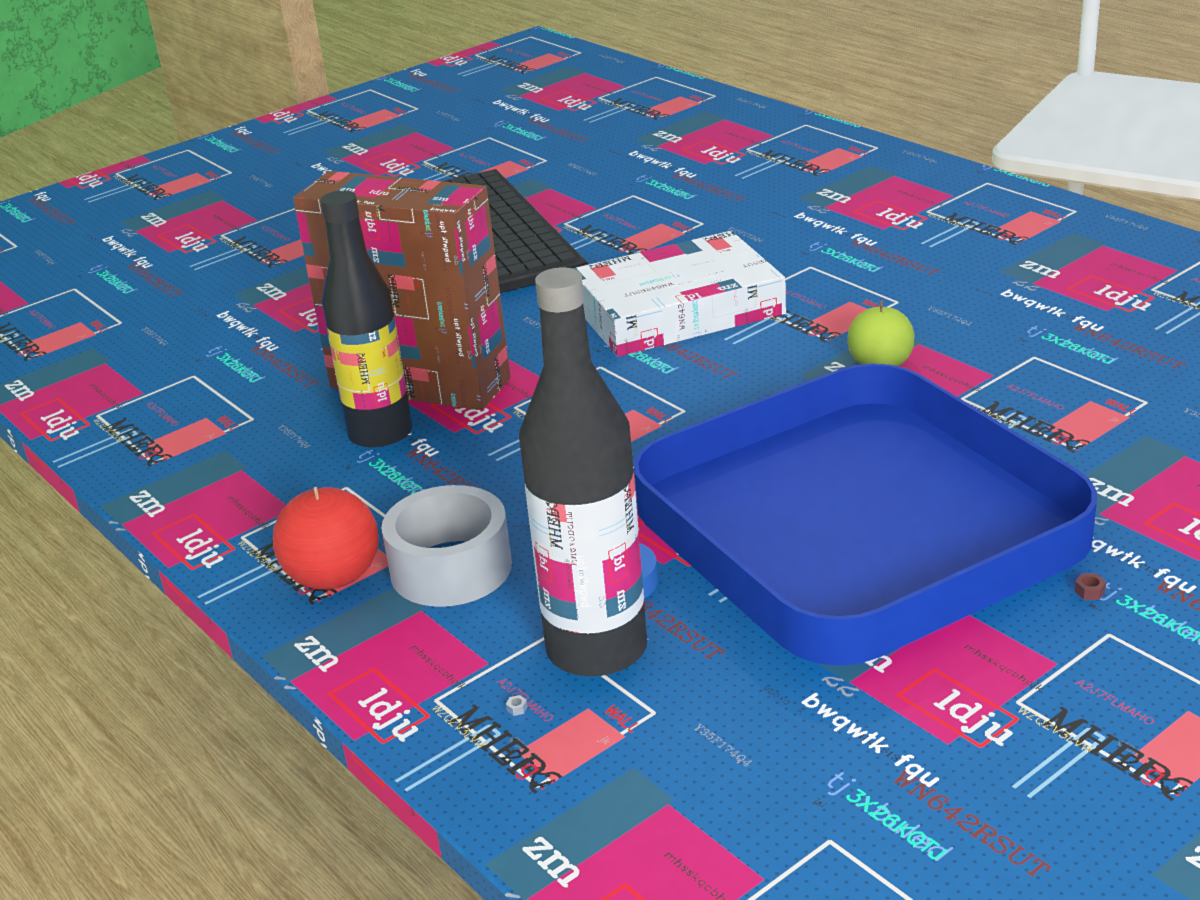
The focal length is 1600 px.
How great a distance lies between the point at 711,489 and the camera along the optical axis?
1.344 meters

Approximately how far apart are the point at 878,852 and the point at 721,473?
44.0 centimetres

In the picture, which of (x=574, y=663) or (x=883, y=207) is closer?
(x=574, y=663)

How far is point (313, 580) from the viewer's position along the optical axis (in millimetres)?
1240

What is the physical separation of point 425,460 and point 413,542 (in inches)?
5.68

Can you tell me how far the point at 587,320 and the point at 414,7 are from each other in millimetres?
3694

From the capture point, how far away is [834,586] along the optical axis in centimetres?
121.9

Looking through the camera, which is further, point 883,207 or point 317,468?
point 883,207

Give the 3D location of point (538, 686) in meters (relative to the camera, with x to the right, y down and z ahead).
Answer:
(-0.044, 0.170, 1.153)

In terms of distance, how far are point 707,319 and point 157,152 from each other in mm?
930

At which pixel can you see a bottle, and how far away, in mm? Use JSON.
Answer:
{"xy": [362, 332], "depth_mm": 1388}

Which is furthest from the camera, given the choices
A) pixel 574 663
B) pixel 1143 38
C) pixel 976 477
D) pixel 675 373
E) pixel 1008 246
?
pixel 1143 38

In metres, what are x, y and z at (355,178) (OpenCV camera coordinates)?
(-0.224, -0.249, 1.468)

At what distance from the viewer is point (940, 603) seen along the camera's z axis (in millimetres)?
1158

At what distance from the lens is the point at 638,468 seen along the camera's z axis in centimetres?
130.8

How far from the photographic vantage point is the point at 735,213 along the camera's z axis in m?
1.818

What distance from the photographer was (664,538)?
1288 mm

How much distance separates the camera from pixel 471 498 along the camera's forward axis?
50.62 inches
